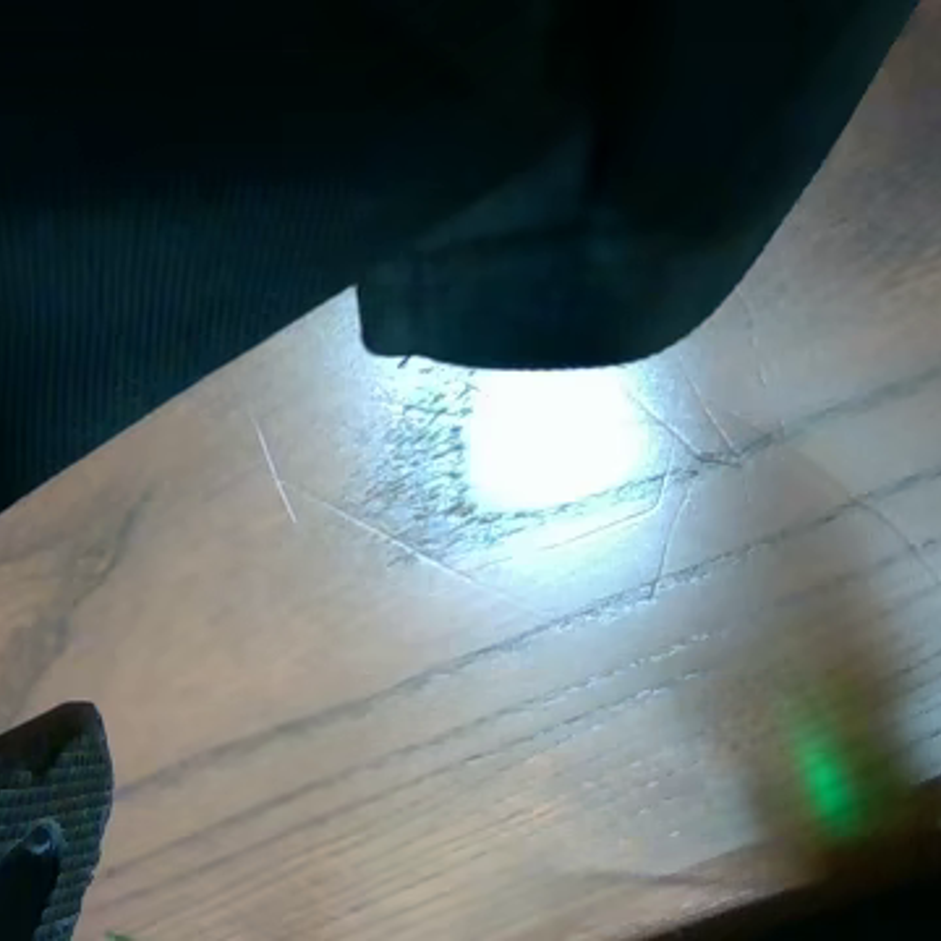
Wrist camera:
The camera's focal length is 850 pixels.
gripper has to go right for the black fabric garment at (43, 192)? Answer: nope
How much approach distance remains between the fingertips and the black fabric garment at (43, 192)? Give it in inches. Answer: approximately 1.4 in
